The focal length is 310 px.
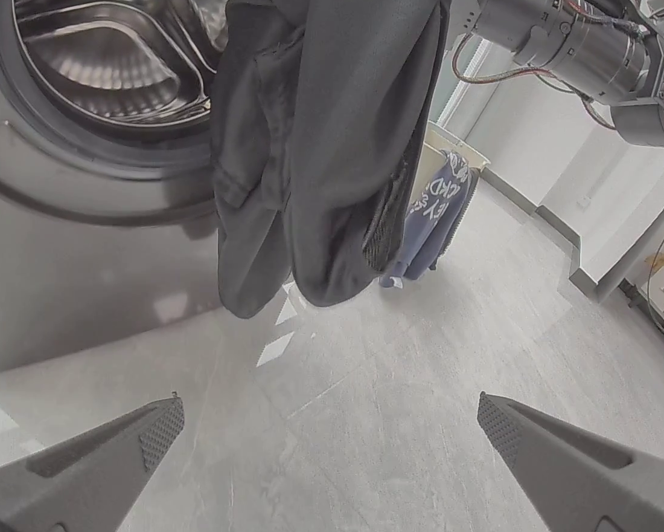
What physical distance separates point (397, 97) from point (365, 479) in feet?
1.688

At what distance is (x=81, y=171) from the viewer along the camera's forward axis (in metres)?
0.232

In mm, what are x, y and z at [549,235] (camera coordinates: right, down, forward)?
(1585, -200, 2002)

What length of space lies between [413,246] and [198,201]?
0.509 meters

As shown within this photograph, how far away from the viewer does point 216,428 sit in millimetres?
414

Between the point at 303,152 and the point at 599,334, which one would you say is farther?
the point at 599,334

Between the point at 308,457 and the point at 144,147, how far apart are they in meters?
0.468

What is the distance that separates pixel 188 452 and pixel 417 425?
39.8 cm

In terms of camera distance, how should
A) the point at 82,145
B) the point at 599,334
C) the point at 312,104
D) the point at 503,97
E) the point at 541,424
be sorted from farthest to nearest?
the point at 503,97
the point at 599,334
the point at 82,145
the point at 312,104
the point at 541,424

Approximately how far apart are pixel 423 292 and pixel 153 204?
0.730 metres

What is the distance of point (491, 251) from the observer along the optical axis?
1.290 metres

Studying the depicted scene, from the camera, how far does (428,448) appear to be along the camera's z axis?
519 millimetres

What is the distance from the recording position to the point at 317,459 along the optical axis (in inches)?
17.28

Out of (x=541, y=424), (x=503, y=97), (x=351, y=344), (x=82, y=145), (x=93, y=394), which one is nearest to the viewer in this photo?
(x=541, y=424)

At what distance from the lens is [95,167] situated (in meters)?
0.236

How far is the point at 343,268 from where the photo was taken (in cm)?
18.7

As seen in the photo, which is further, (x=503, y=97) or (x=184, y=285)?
(x=503, y=97)

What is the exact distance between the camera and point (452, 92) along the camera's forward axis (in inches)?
71.86

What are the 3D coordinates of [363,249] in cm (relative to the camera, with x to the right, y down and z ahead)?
(1.8, -0.9, 17.9)

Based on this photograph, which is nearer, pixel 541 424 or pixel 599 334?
pixel 541 424

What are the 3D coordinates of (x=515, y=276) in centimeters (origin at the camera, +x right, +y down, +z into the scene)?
(76.7, 5.3, 120.7)

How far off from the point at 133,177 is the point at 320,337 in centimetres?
44.9

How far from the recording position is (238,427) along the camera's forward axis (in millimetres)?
430
